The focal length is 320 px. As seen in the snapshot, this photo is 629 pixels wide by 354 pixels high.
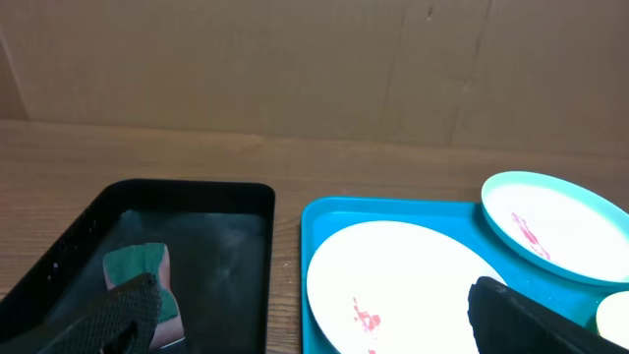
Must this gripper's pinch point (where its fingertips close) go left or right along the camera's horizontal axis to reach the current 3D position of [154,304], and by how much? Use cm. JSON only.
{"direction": "left", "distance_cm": 4.6}

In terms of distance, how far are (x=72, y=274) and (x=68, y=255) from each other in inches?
0.72

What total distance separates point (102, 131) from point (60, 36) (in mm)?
162

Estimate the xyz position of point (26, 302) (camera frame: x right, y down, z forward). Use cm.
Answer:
(-21.6, 9.3, 23.6)

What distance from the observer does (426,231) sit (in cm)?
35.0

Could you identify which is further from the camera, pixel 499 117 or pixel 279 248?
pixel 499 117

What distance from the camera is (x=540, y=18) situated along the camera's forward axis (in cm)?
53.8

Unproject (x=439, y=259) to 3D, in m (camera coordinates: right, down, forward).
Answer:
(0.129, 0.084, 0.330)

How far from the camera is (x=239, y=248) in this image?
33.8 cm

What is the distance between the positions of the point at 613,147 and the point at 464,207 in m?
0.496

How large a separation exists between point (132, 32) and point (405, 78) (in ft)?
1.555

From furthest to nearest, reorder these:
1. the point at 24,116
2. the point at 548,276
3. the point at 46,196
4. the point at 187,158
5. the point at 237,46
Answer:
the point at 24,116
the point at 237,46
the point at 187,158
the point at 46,196
the point at 548,276

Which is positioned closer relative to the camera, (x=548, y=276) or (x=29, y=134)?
(x=548, y=276)

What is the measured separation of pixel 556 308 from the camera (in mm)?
302

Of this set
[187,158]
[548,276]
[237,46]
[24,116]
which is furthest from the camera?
[24,116]

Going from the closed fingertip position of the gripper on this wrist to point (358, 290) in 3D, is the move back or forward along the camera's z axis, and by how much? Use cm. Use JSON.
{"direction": "forward", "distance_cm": 20.3}

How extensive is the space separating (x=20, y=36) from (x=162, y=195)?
429 mm

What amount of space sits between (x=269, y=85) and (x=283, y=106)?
4.6 centimetres

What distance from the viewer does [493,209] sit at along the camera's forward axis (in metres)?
0.408

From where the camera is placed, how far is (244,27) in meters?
0.527

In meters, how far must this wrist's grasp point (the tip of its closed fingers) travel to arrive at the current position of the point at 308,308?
0.189

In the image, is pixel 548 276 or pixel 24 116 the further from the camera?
pixel 24 116

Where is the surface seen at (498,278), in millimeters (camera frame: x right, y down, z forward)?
(174, 96, 301)

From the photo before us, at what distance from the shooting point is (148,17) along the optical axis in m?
0.515

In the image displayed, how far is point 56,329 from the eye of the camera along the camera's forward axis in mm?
61

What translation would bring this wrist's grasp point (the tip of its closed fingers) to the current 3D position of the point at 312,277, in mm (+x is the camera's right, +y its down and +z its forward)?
(-2, 55, 188)

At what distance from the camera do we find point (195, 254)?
0.325 m
